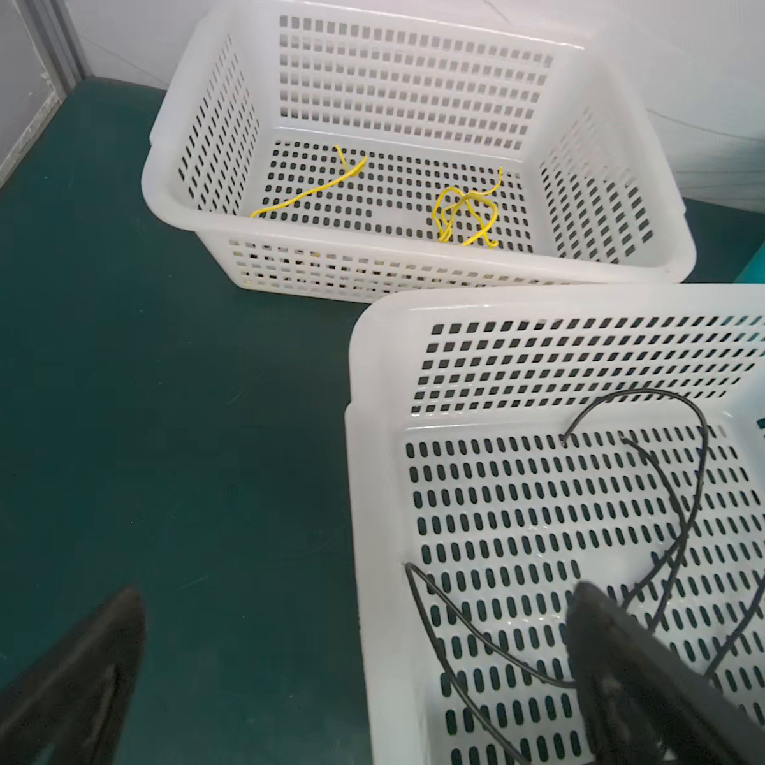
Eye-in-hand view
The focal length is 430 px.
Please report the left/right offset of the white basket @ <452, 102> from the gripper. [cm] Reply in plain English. It comes to 9.5 cm right.
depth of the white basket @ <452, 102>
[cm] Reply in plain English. The depth is 41.0 cm.
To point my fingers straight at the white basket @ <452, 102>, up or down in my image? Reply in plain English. In the picture, up.
